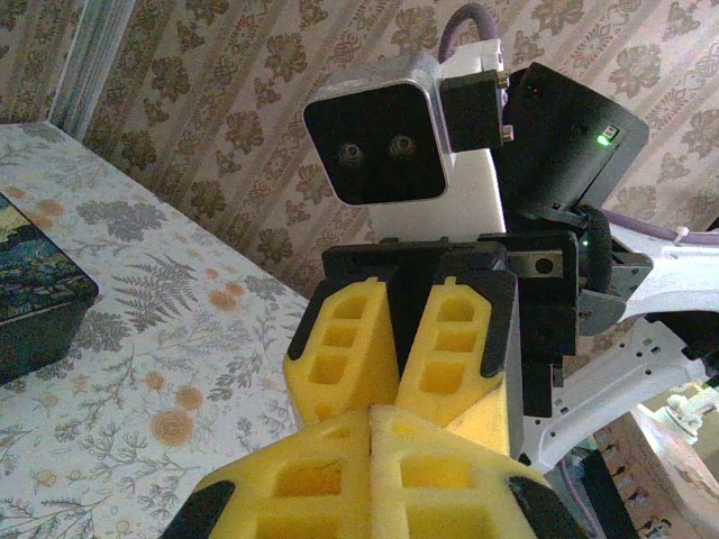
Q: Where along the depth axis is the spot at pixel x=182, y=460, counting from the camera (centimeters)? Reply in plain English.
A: From the viewpoint of this photo, the spot at pixel x=182, y=460 is 39.9 centimeters away.
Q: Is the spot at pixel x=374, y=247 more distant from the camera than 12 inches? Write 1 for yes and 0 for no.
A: 0
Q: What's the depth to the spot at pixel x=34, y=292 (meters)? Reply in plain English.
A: The spot at pixel x=34, y=292 is at a depth of 0.339 meters.
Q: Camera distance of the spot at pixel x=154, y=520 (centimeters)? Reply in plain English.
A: In camera coordinates, the spot at pixel x=154, y=520 has a depth of 34.7 centimeters.
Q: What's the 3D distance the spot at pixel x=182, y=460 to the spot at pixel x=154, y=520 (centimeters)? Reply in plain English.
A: Going straight from the spot at pixel x=182, y=460 to the spot at pixel x=154, y=520 covers 5.8 centimeters.
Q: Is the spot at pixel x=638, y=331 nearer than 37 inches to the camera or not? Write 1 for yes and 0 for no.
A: 1
